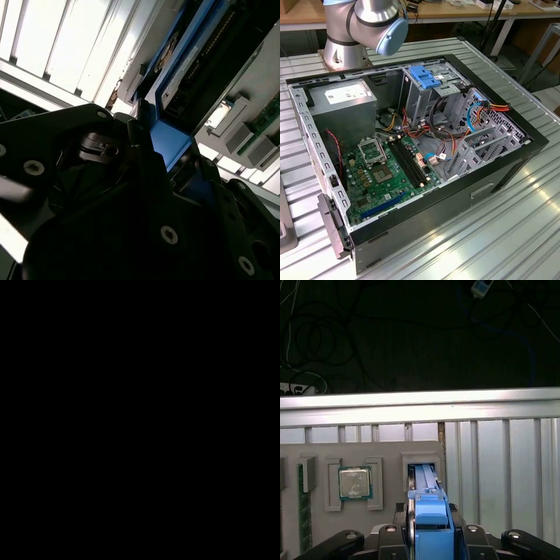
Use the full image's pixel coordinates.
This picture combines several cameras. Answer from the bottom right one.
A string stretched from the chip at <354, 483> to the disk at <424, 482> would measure 11 centimeters.
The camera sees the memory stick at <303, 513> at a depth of 24 centimeters.
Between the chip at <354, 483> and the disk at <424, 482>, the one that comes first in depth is the disk.
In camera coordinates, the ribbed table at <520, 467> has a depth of 28 centimeters.
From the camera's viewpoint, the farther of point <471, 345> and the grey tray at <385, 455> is point <471, 345>.
